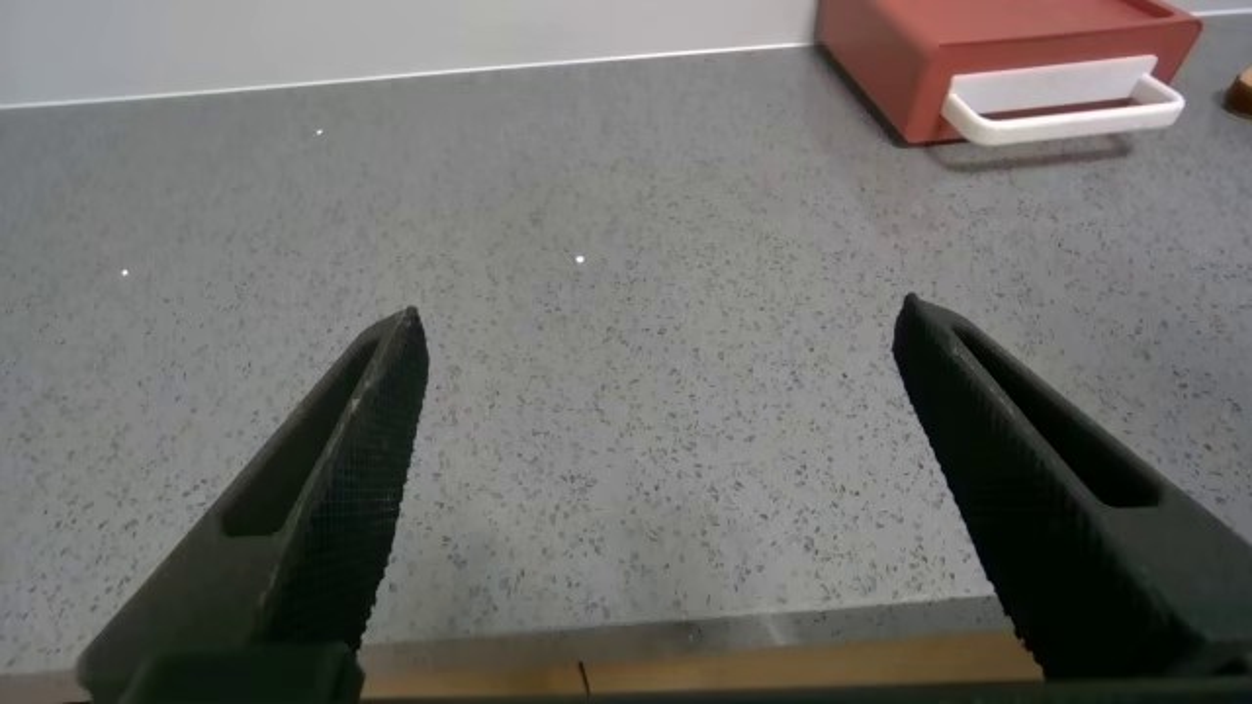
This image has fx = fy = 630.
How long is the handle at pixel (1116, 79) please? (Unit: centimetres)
15.9
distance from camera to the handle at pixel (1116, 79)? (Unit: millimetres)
457
